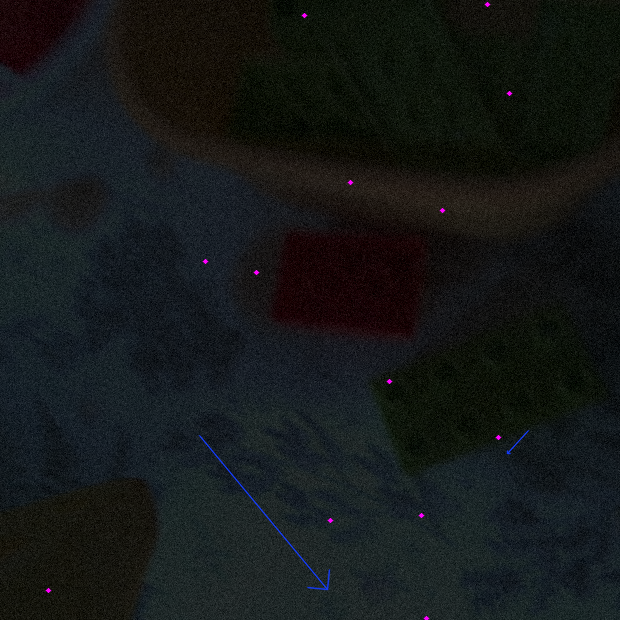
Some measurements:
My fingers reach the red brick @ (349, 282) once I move 1.1 cm to the left, 1.1 cm up and 8.2 cm forward.
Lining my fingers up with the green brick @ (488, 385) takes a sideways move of 3.1 cm to the right.
